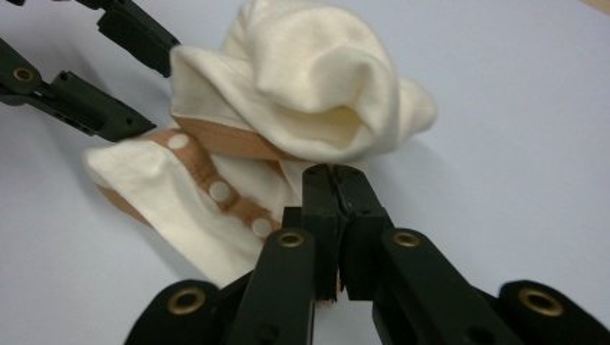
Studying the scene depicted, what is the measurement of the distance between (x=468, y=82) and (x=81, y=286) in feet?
0.817

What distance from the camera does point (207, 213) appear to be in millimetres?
116

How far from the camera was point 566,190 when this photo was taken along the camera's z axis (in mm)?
182

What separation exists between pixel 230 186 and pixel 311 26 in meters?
0.064

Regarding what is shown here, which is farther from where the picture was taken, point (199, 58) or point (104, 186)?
point (104, 186)

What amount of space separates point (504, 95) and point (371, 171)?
122 mm

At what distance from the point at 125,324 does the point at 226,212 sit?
0.202ft

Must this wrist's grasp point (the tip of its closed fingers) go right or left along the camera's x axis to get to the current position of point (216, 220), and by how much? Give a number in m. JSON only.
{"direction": "left", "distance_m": 0.041}

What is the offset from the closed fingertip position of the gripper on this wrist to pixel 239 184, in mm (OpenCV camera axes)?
(-33, -4, 5)

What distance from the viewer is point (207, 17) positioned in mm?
216

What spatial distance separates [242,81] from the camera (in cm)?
9.8

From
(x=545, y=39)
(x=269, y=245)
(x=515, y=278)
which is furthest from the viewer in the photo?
(x=545, y=39)

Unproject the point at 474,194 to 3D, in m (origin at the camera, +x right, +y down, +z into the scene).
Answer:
(0.094, 0.012, 0.172)

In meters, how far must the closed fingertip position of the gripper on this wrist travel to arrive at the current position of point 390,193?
0.065

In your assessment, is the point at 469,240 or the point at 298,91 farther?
the point at 469,240

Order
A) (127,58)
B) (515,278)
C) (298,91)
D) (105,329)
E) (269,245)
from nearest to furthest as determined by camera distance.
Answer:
1. (269,245)
2. (298,91)
3. (105,329)
4. (515,278)
5. (127,58)

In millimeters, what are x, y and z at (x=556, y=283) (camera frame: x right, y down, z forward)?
(125, 55, 153)

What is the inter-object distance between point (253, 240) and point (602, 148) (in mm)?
232

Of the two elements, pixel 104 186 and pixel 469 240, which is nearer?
pixel 104 186

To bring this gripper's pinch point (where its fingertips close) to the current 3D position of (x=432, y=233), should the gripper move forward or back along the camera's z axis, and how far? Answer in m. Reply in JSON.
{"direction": "forward", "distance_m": 0.045}

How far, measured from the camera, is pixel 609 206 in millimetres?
180

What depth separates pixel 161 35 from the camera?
0.155 metres

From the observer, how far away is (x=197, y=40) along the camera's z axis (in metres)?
0.204

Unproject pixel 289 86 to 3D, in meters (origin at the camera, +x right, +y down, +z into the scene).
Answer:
(-0.004, -0.025, 0.090)

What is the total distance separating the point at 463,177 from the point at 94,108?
7.38 inches

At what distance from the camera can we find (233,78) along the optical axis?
97mm

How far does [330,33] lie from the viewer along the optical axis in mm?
90
